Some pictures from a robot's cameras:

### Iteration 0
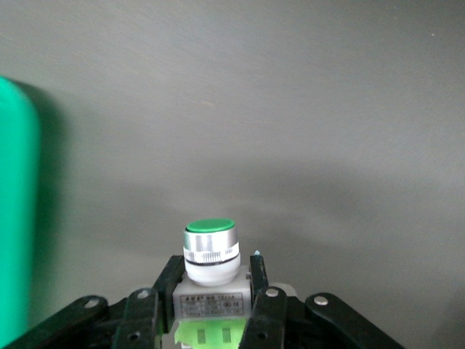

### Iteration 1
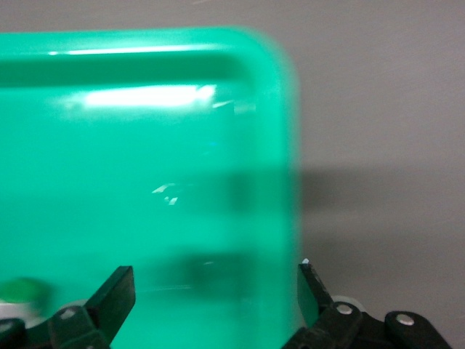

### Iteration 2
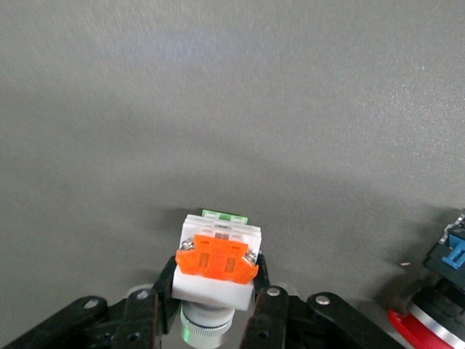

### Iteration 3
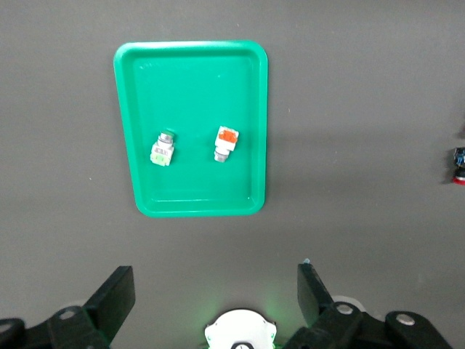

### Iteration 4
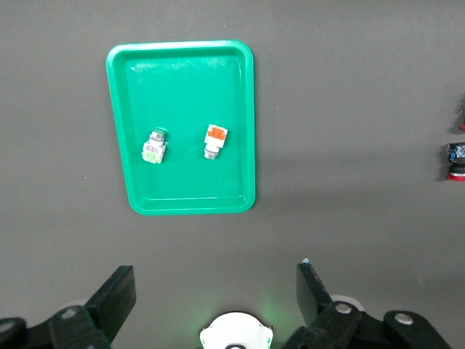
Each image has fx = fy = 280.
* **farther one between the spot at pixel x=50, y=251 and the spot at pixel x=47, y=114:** the spot at pixel x=50, y=251
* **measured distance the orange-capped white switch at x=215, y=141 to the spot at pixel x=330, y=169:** 245 millimetres
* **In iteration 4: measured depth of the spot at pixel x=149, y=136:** 567 millimetres
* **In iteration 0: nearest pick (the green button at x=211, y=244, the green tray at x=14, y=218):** the green button
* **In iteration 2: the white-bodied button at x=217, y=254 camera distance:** 118 millimetres
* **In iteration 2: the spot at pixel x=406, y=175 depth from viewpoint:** 150 millimetres
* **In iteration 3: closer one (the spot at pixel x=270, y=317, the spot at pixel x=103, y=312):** the spot at pixel x=103, y=312
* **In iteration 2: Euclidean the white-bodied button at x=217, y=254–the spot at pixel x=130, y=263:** 65 millimetres
